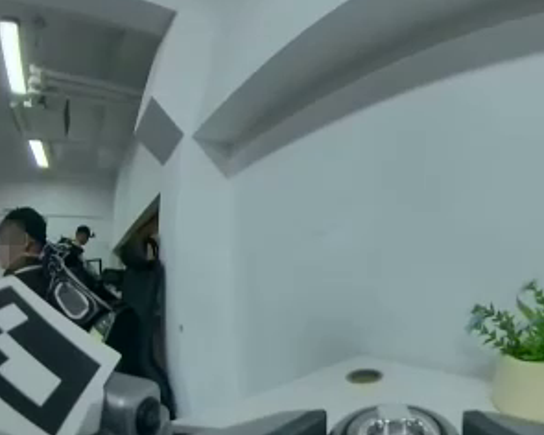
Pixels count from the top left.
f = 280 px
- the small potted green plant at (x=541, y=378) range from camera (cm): 17.0
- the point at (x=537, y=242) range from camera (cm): 27.7
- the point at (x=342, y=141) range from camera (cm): 66.7
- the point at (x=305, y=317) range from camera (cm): 70.8
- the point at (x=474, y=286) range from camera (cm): 35.1
